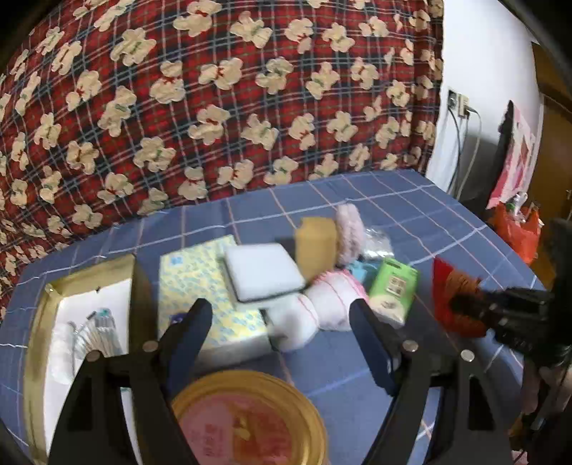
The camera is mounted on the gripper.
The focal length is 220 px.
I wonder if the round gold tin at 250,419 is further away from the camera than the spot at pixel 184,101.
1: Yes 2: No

2

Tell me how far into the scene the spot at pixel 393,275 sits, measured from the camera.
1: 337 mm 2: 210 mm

2

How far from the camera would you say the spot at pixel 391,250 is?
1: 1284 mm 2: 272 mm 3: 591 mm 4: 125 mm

2

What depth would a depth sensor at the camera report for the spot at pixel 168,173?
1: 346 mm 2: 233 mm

1

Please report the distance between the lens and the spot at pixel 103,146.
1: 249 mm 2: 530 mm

1

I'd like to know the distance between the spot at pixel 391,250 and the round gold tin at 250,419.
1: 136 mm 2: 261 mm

2

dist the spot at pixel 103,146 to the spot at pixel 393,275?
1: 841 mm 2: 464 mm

2

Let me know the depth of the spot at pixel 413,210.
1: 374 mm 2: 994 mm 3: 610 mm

1

